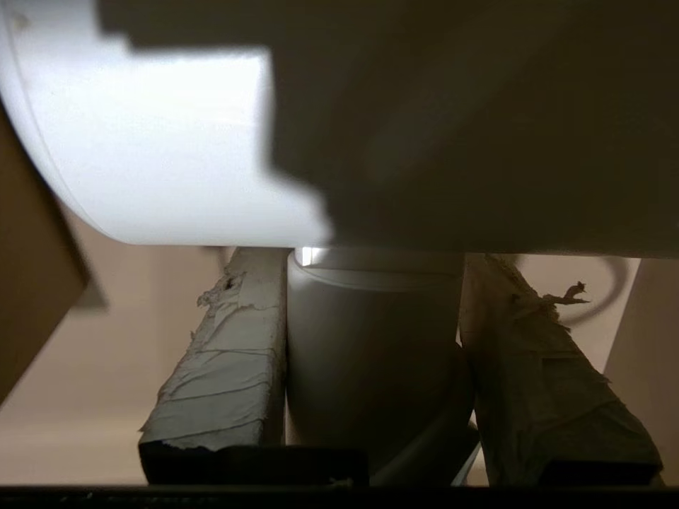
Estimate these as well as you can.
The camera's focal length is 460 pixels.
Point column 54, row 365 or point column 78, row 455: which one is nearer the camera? point column 54, row 365
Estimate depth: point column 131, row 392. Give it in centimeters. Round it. 21 cm
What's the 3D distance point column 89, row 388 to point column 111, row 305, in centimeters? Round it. 5 cm
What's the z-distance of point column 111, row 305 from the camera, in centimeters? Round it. 19 cm
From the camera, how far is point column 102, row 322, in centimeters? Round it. 19 cm
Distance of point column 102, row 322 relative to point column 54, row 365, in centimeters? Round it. 3 cm
